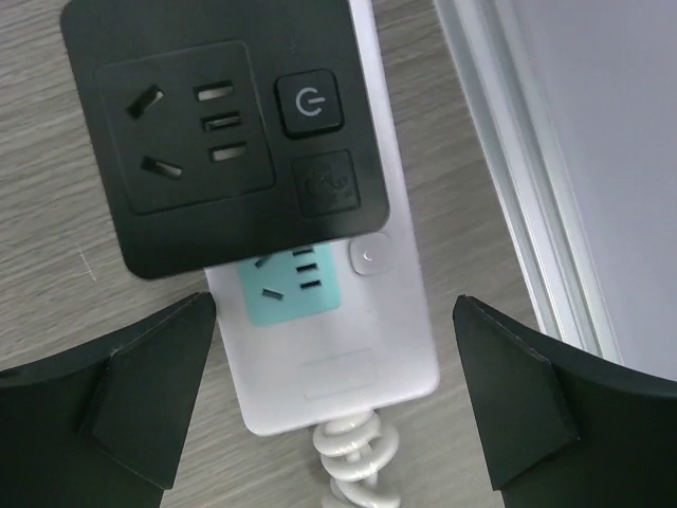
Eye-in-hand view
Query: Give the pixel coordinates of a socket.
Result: (349, 350)
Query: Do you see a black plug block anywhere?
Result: Yes
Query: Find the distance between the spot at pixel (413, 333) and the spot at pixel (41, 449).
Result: Approx. 12.1 centimeters
